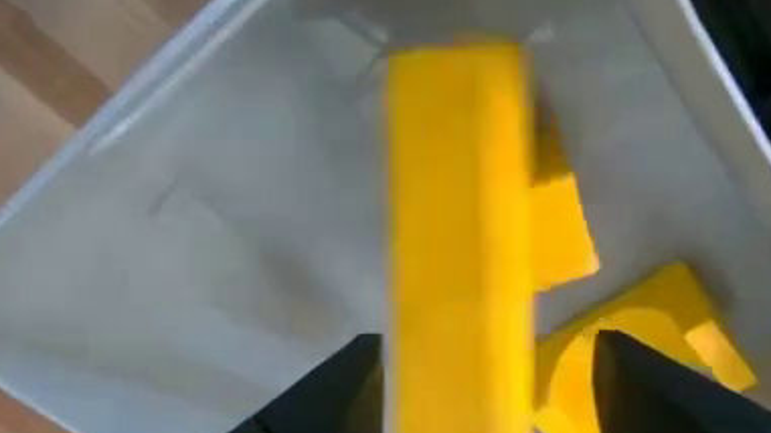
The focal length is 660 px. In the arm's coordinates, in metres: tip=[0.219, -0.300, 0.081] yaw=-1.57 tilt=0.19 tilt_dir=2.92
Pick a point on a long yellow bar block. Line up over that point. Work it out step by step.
Long yellow bar block: at (462, 245)
Where the gripper would land: (489, 255)
Offset right in the picture ≈ -0.005 m
Offset up in the picture ≈ 0.000 m
Picture right, in the arm's axes = (cos(yaw), sin(yaw)) = (cos(-1.57), sin(-1.57)) = (0.001, -1.000)
Picture up, in the arm's axes = (-sin(yaw), cos(yaw)) = (1.000, 0.001)
Move = offset right · picture right + offset up · picture up = -0.005 · (0.001, -1.000) + 0.000 · (1.000, 0.001) = (0.000, 0.005) m
New position = tip + move = (0.219, -0.300) + (0.000, 0.005) = (0.219, -0.295) m
Length of the move = √(0.000² + 0.005²) = 0.005 m
Lined up already (within 0.02 m)? 0.005 < 0.02, so yes
